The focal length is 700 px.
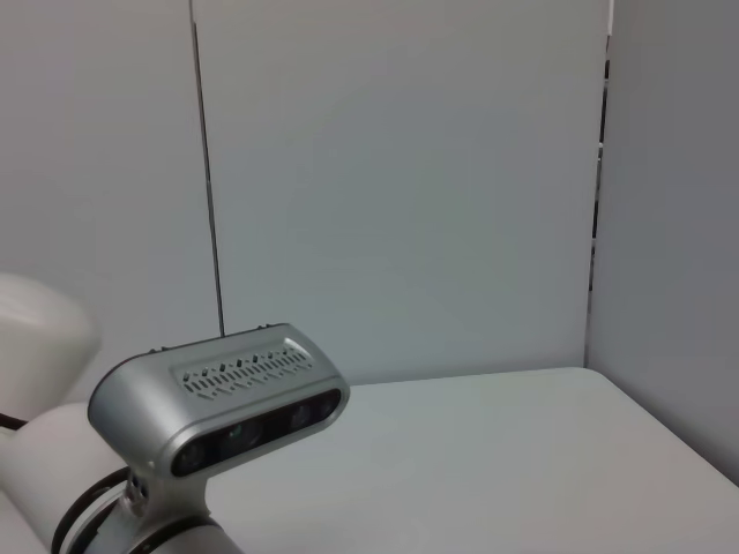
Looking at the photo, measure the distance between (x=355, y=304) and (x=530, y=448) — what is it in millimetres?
225

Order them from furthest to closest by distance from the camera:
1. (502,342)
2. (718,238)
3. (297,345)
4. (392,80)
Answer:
(502,342) > (392,80) > (718,238) > (297,345)

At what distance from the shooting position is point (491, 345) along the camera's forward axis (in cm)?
75.6

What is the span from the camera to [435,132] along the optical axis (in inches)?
26.70

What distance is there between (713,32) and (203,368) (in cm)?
51.9

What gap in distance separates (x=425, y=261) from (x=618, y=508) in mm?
298

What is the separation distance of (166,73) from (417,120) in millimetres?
231

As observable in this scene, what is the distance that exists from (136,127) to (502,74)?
13.54 inches

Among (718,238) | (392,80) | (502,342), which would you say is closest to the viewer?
(718,238)

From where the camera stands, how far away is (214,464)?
0.778 ft

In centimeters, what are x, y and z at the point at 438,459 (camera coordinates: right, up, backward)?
(5.2, -15.3, -59.1)

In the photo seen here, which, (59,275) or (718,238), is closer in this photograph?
(718,238)

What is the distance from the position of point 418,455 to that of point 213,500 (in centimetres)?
17.2

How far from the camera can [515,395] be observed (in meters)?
0.70

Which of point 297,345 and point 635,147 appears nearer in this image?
point 297,345

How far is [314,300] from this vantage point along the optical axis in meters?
0.71

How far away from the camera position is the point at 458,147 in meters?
0.69

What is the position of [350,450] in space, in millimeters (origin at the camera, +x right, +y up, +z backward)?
(-23, -149, -607)

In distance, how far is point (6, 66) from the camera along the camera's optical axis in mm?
599

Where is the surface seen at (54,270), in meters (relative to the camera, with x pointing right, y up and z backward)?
(-0.300, 0.008, -0.658)

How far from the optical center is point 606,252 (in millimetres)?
739

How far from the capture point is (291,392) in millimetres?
253

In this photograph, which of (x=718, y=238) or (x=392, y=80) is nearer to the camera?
(x=718, y=238)
